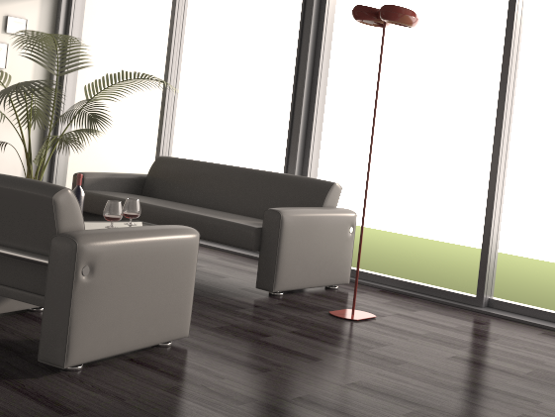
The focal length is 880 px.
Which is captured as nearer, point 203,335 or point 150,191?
point 203,335

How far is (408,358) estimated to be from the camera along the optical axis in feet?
14.2

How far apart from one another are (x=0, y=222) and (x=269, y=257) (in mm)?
2121

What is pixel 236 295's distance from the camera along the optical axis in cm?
537

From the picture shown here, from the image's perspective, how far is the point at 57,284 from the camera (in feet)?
11.1

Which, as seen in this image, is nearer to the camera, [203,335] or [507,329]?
[203,335]

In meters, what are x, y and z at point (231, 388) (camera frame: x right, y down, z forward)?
(-0.18, 0.70, 3.50)

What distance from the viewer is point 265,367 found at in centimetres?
386

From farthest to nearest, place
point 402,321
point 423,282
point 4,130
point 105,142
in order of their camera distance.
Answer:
point 105,142 → point 4,130 → point 423,282 → point 402,321

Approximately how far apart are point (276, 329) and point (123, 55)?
18.2ft

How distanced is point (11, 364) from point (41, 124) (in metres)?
5.30

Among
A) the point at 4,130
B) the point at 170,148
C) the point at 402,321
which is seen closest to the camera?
the point at 402,321

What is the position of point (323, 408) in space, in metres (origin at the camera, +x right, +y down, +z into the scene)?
(0.18, 0.75, 3.39)

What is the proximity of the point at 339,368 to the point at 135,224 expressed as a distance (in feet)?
6.33

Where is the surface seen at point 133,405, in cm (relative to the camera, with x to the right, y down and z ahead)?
(-51, 69, 318)

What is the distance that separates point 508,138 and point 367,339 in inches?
76.2

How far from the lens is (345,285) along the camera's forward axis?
20.2ft

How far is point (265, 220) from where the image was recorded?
5448 mm

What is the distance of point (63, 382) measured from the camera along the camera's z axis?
334 cm

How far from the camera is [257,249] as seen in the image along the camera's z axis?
5.48 metres

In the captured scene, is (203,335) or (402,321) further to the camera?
(402,321)

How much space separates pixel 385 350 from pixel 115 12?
598cm

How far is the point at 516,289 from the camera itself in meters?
6.85
